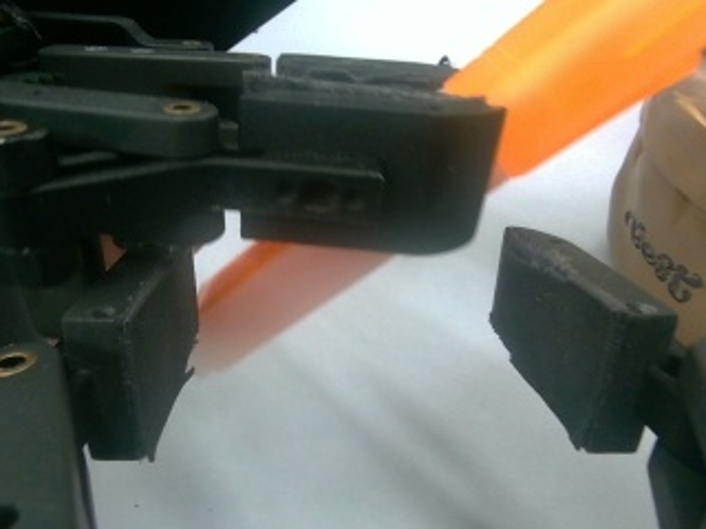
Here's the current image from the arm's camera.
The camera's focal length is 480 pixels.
Say the depth of the spot at pixel (618, 137). Use meters. Digits only. Answer: 0.225
Work out how far the highlighter at (574, 67) is from the camera's viewpoint. Use meters. Digits only. Answer: 0.064
What's the additional depth of the spot at pixel (265, 49) compared with the spot at pixel (413, 441)? Use meters. Digits only. Answer: 0.253
how far the spot at pixel (618, 137) from the highlighter at (574, 67)
Use meters. Digits only. Answer: 0.187
How far does the camera sit from the spot at pixel (351, 206)? Use meters. Digits only. Answer: 0.063
Estimate the camera's range to the spot at pixel (20, 466). Use meters. Digits only. Answer: 0.052
Estimate how far from the lens the spot at pixel (301, 188) is. Use meters. Digits only. Answer: 0.061
